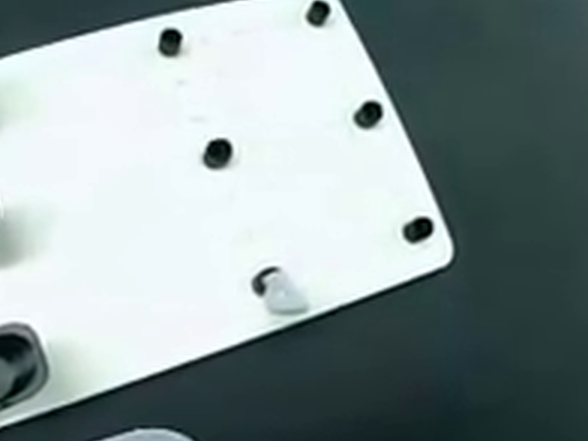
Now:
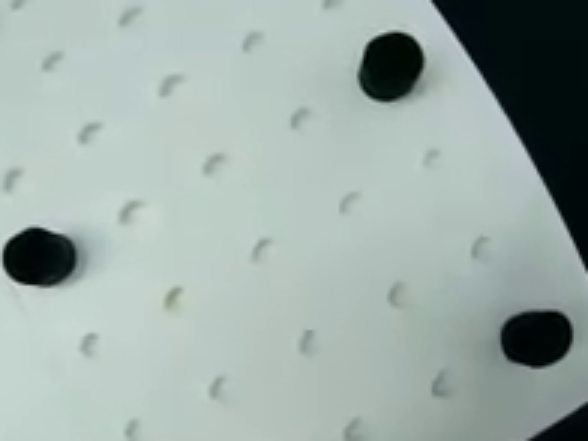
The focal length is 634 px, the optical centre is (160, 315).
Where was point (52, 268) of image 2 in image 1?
[221, 161]
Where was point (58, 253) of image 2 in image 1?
[227, 155]
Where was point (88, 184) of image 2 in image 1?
[238, 131]
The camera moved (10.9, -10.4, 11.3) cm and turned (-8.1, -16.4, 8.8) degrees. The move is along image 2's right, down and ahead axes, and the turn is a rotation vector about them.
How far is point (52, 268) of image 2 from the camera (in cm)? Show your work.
Match in image 1: (221, 161)
Lens distortion: small
With the camera's turn undone = (221, 161) rotated by (8.1, 16.4, -8.8) degrees = (387, 24)
Shift in x = 387 - 52 = 335 px
Pixels from centre = 387 - 160 = 227 px
Depth = (focal length * move right - pixels from centre * move ahead) / shift = (634 * 10.9 - 227 * 11.3) / 335 = (6910.6 - 2565.1) / 335 = 4345.5 / 335 = 13.0 cm
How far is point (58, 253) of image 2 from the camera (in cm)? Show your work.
Match in image 1: (227, 155)
Lens distortion: small
With the camera's turn undone = (227, 155) rotated by (8.1, 16.4, -8.8) degrees = (393, 15)
Shift in x = 393 - 58 = 335 px
Pixels from centre = 393 - 160 = 233 px
Depth = (focal length * move right - pixels from centre * move ahead) / shift = (634 * 10.9 - 233 * 11.3) / 335 = (6910.6 - 2632.9) / 335 = 4277.7 / 335 = 12.8 cm
